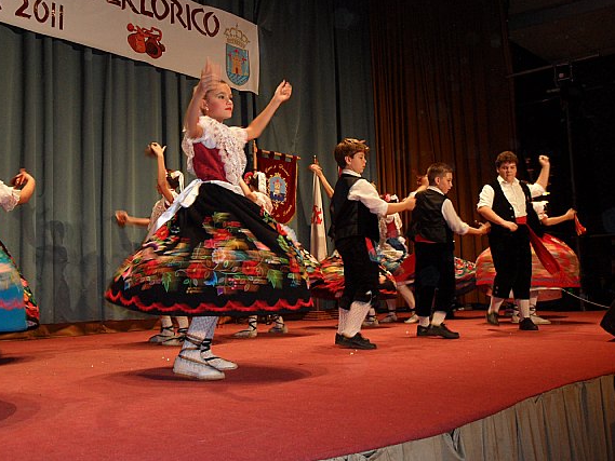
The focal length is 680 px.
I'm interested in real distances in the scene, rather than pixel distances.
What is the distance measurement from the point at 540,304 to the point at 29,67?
25.0 ft

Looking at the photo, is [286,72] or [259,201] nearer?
[259,201]

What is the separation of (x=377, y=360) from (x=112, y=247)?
3678mm

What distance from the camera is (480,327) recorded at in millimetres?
5527

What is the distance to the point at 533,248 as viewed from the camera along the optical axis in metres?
5.71

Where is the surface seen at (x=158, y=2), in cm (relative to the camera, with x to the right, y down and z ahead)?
(-149, -229, 679)

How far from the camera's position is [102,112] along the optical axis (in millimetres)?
6393

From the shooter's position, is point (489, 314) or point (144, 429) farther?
point (489, 314)

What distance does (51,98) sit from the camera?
595 cm

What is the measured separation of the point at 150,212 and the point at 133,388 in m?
4.22

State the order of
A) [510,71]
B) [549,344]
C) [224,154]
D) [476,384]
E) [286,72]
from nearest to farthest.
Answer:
[476,384] → [224,154] → [549,344] → [286,72] → [510,71]

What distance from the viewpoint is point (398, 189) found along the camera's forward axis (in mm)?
9404

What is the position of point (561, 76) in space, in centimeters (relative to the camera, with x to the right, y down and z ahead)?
(336, -204, 890)

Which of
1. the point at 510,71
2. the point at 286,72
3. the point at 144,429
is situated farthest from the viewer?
the point at 510,71

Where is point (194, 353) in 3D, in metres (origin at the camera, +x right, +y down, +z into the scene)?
(-0.48, 0.52, 2.90)

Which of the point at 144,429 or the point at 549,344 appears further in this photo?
the point at 549,344

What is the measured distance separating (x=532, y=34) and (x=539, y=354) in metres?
8.36

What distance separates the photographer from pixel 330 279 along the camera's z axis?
19.0 ft

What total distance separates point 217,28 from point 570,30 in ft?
19.4

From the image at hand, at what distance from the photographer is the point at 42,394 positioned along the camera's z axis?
250cm

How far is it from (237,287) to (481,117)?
803cm

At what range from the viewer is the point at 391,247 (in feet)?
23.1

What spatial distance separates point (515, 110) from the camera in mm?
10053
